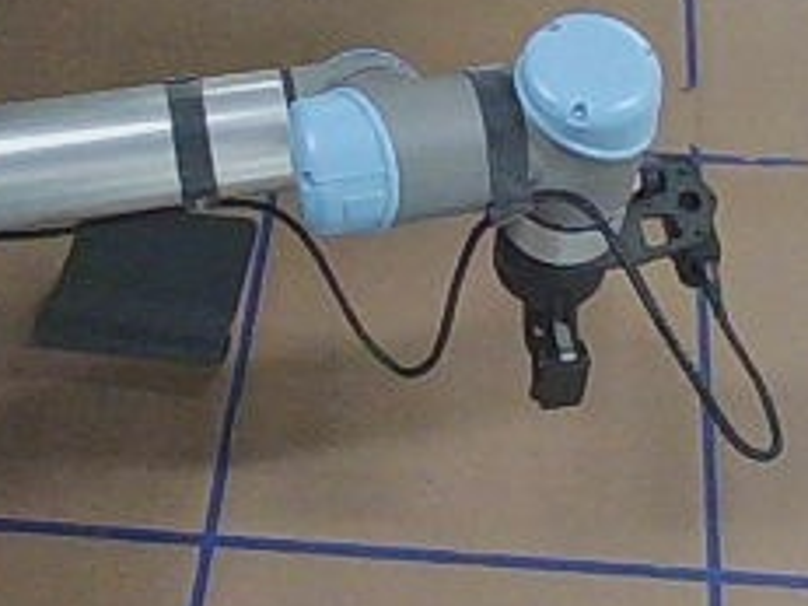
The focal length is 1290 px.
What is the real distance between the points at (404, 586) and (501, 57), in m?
0.543
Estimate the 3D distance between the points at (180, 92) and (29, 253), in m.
0.478
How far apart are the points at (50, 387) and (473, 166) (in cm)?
59.4
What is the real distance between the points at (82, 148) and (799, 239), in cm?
69.6
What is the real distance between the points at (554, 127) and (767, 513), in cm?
52.0
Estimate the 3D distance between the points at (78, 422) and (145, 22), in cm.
44.5
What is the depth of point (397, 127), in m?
0.652
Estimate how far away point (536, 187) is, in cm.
67.7
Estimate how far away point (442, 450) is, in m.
1.061
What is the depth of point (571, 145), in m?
0.659
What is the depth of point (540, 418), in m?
1.084
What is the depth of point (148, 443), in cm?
107.0
